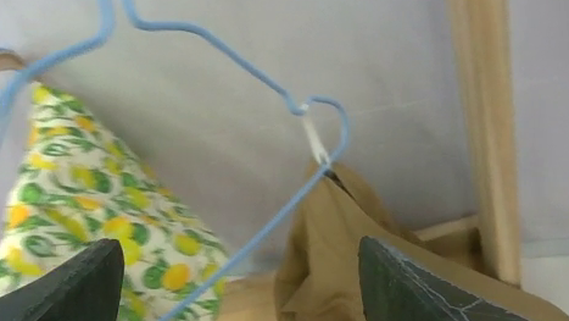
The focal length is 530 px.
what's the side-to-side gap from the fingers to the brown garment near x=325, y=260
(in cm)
6.4cm to the right.
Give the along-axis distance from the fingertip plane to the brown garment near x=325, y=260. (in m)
About 0.128m.
